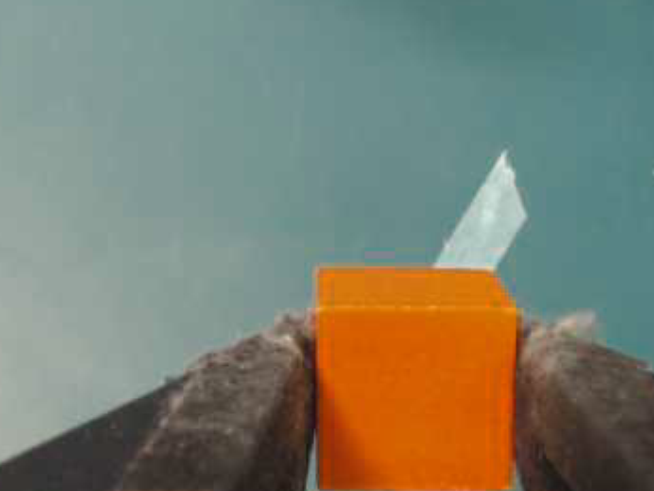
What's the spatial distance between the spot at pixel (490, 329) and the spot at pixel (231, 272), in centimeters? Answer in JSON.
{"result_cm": 12.4}

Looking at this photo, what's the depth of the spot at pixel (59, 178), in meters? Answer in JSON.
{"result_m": 0.252}

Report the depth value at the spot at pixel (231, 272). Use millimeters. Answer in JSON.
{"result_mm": 258}

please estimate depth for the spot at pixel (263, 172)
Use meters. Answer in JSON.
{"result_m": 0.253}

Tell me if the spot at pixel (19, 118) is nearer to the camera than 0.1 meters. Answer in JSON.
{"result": false}

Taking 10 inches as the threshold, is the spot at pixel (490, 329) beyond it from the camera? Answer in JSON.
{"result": false}

